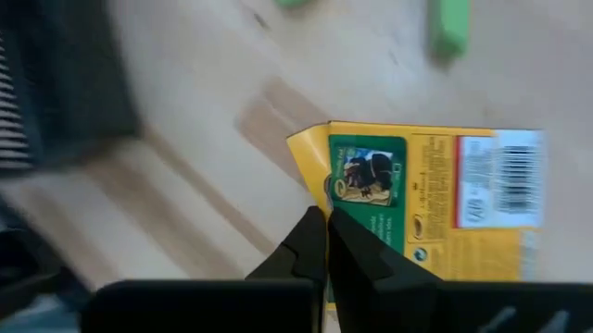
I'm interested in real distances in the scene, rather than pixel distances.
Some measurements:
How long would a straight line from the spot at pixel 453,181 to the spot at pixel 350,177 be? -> approx 4.3 cm
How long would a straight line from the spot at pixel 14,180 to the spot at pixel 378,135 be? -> approx 24.8 cm
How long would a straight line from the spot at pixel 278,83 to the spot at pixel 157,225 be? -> approx 11.2 cm
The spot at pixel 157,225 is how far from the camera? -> The camera is 18.3 cm from the spot at pixel 157,225.
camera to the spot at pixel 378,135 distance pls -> Maybe 11.1 cm.
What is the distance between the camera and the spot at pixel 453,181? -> Close to 11.7 cm.
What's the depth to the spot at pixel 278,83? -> Around 16.4 cm.
